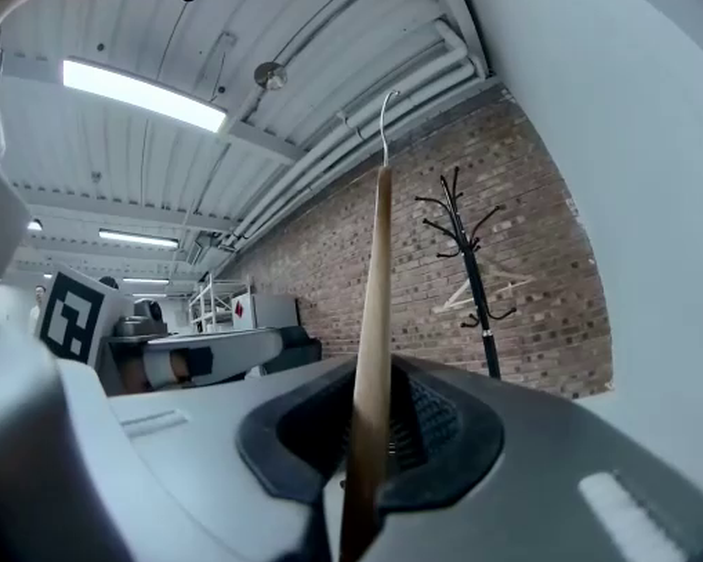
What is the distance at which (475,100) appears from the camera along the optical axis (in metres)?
1.01

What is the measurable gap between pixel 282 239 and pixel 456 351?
91.17 inches

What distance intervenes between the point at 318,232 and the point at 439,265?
131.4cm

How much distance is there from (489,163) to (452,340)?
1.19m

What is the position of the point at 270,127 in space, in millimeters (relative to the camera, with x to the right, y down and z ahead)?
(-774, -1351, 1550)

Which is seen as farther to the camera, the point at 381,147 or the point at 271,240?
the point at 271,240

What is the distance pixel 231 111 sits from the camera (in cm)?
127.3

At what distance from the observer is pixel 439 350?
132.7 cm

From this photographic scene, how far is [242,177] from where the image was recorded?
2.15 m

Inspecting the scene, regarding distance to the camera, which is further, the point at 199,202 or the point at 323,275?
the point at 199,202

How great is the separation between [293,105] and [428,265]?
1683 millimetres

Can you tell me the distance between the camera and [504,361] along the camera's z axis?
1.04m

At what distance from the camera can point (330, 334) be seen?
2.04 m

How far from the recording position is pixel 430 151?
1297mm

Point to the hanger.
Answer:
(374, 279)

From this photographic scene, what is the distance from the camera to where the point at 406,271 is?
58.15 inches

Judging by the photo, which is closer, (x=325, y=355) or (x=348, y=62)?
(x=348, y=62)

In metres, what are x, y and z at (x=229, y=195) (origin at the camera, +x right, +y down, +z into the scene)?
(-1.630, -1.083, 2.451)
